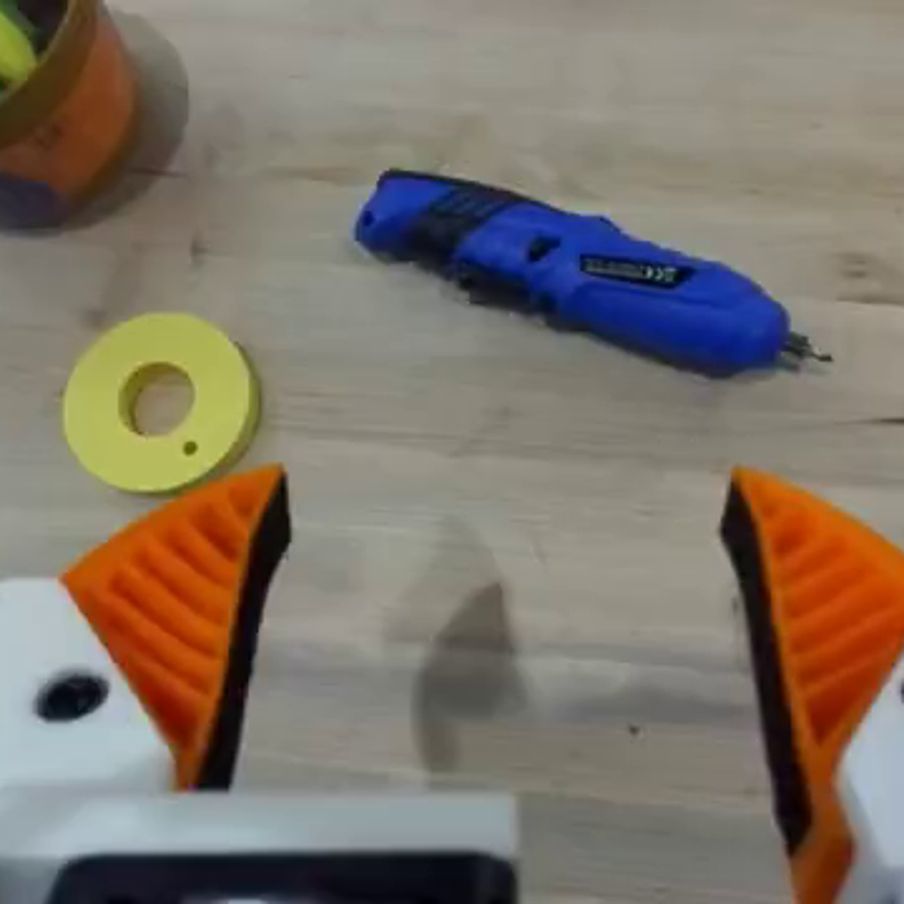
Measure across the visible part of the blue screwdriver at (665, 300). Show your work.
Physical size ≈ 23.1 cm
Edges: (370, 200), (827, 355)
Size in pixels = sqrt((827 - 370)^2 + (355 - 200)^2) = 483 px
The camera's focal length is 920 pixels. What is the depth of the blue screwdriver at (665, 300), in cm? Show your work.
Depth = focal length * physical size / size in pixels = 920 * 23.1 / 483 = 44.0 cm
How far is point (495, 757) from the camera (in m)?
0.400
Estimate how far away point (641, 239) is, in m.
0.461
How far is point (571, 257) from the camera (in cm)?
41.5
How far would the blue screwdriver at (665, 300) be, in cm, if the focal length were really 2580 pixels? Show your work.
Depth = focal length * physical size / size in pixels = 2580 * 23.1 / 483 = 123.4 cm
